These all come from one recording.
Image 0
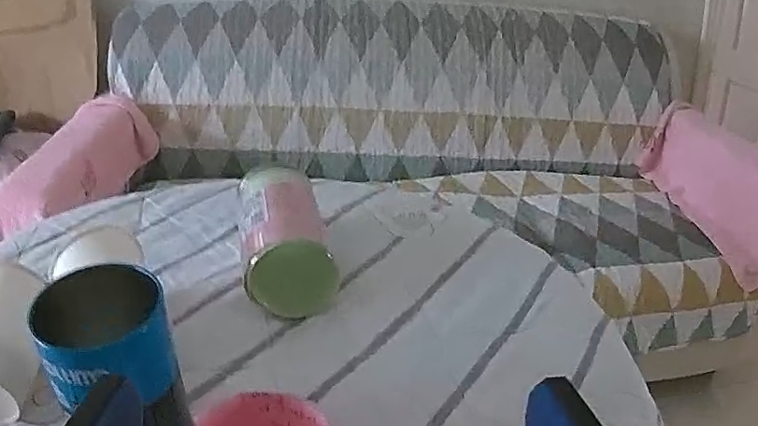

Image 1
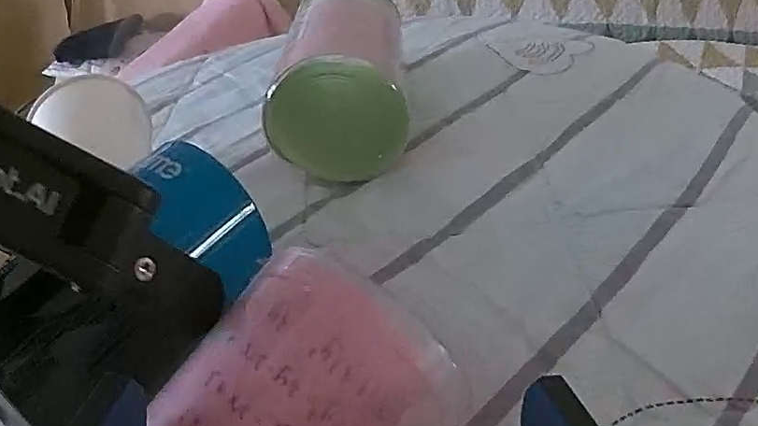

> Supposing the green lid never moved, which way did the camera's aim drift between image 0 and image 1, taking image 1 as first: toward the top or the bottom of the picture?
the top
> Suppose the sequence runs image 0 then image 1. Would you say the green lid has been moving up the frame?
yes
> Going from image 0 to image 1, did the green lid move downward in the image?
no
